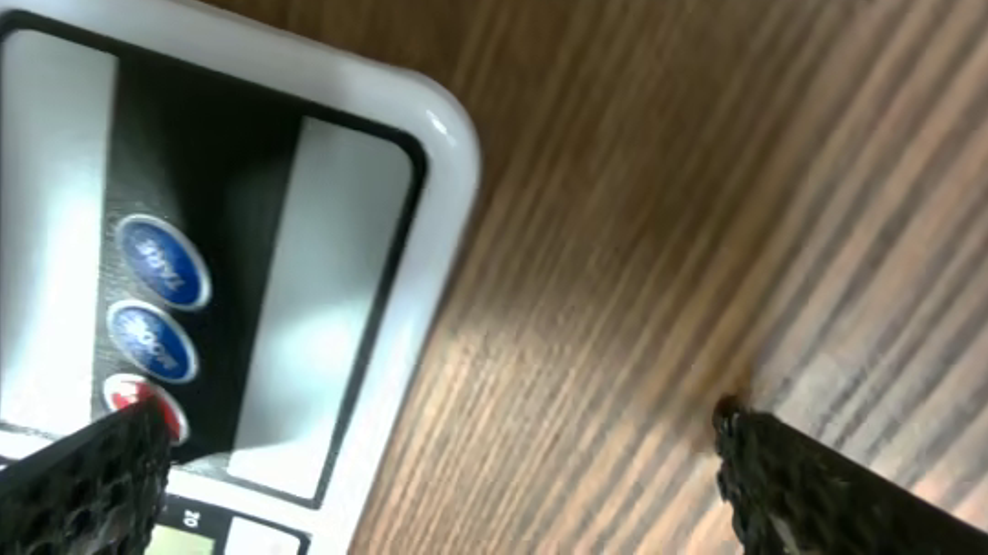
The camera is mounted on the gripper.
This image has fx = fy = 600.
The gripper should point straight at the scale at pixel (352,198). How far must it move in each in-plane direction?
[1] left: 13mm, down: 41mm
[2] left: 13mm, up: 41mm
[2] left: 13mm, up: 41mm
